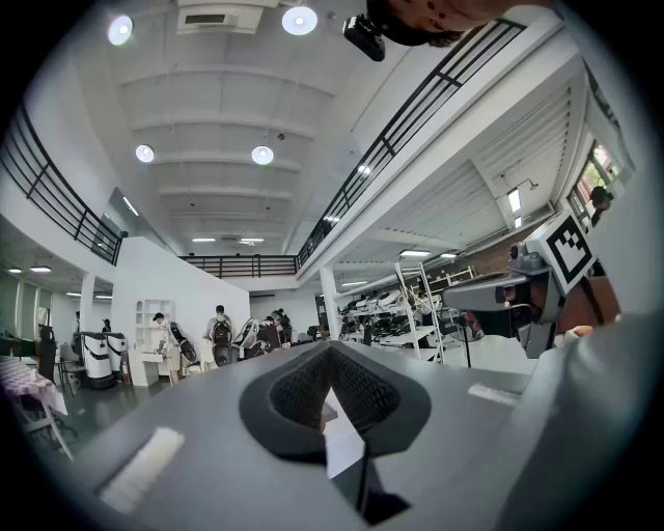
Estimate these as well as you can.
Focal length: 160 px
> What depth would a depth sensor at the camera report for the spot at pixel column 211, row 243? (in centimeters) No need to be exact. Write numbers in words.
Seven hundred twenty-seven centimetres
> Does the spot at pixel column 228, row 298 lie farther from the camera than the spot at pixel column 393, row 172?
Yes
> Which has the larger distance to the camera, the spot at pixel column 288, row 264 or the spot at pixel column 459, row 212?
The spot at pixel column 288, row 264
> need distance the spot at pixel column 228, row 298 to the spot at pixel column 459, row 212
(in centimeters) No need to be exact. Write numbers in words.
Five hundred seventy-four centimetres
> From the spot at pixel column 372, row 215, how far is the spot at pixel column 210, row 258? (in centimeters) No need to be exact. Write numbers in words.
Five hundred sixty-two centimetres
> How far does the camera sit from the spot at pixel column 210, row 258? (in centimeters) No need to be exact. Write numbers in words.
Four hundred seventy-seven centimetres
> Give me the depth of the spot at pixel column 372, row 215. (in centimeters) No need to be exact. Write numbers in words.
Two hundred eighteen centimetres
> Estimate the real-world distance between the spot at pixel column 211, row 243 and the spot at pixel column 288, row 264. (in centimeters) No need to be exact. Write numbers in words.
Five hundred seventeen centimetres
